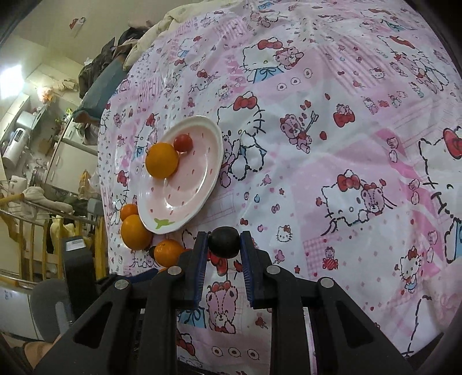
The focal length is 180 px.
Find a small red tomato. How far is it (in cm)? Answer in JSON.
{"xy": [183, 142], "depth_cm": 28.4}
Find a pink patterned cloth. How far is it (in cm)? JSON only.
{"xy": [334, 103], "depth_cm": 16.4}
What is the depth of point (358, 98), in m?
0.141
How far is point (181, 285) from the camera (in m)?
0.072
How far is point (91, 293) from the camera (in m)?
0.094
